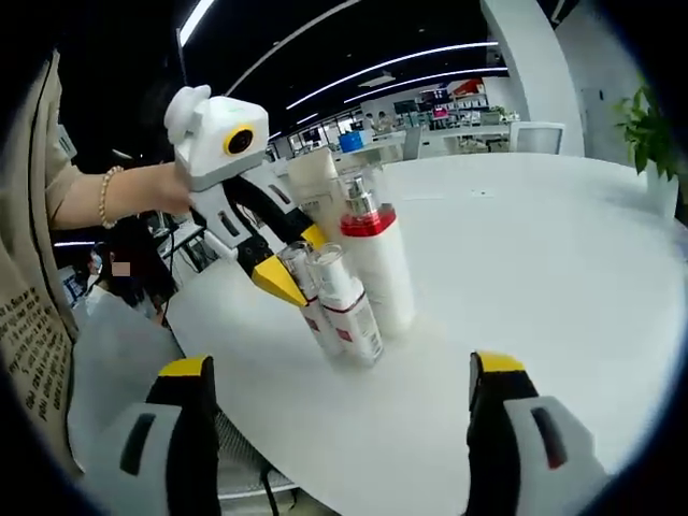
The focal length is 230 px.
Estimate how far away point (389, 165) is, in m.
1.045
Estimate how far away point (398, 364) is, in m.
0.187
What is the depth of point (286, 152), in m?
5.259
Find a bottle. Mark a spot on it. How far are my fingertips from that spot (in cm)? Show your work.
Where the fingertips would meet: at (360, 349), depth: about 12.8 cm
Bottle: at (342, 296), depth: about 15.4 cm
Ahead = object depth - fingertip depth = 15.4 - 12.8 = 2.6 cm
Right of the fingertips: about -1.1 cm
Down from the fingertips: about -2.9 cm
Total distance = sqrt(ahead^2 + right^2 + down^2) = sqrt(2.6^2 + (-1.1)^2 + (-2.9)^2) = 4.0 cm
